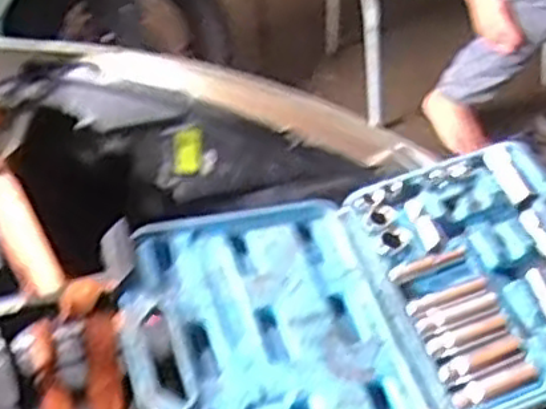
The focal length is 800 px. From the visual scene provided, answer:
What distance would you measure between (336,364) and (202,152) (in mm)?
281

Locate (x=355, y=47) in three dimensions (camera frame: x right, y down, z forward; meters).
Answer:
(0.231, -0.438, 2.242)

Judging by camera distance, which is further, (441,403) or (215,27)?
(215,27)

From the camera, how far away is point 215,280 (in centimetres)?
63.8

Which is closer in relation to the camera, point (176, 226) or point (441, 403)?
point (441, 403)

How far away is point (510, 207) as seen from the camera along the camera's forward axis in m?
0.679

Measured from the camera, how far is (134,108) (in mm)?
793

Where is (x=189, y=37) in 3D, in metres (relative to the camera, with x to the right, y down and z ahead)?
(-0.199, -0.406, 2.031)

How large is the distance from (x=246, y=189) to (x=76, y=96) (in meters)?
0.182

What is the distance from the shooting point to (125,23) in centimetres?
192.8

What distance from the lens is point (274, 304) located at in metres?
0.623

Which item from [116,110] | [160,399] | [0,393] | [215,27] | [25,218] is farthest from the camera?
[215,27]

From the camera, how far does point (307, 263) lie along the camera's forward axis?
2.160ft

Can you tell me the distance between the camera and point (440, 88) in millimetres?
1983

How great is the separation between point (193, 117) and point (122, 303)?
0.755 feet

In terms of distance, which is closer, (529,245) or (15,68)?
(529,245)

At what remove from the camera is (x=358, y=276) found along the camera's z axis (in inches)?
25.42

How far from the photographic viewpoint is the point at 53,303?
629 millimetres

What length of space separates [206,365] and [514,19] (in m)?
1.356

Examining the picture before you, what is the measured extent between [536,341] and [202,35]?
1.602m

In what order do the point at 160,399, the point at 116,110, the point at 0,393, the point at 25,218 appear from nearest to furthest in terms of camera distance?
the point at 160,399
the point at 0,393
the point at 25,218
the point at 116,110

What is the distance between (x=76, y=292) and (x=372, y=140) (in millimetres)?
343

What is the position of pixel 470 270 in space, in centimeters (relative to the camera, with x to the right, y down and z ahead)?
(16.2, 5.4, 63.9)
